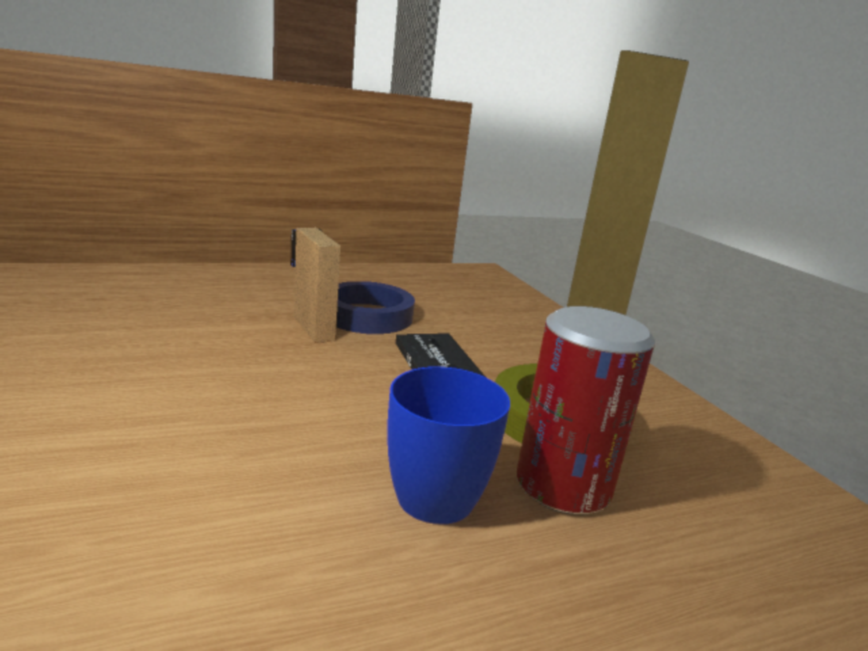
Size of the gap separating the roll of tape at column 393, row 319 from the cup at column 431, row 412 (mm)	231 mm
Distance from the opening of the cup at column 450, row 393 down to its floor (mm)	71 mm
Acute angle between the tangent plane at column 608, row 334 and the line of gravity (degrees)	89 degrees
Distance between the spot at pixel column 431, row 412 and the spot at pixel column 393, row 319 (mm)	238 mm
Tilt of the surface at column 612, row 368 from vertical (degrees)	0 degrees
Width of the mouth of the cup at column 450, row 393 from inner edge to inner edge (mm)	69 mm
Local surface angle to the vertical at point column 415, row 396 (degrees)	2 degrees
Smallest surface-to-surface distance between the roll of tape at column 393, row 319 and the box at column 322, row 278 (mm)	8 mm
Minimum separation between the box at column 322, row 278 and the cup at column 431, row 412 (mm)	212 mm
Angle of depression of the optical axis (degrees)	22 degrees
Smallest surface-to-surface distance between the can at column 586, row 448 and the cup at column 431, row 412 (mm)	23 mm
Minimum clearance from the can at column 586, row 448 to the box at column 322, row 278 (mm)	244 mm
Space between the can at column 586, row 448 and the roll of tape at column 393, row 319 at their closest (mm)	241 mm
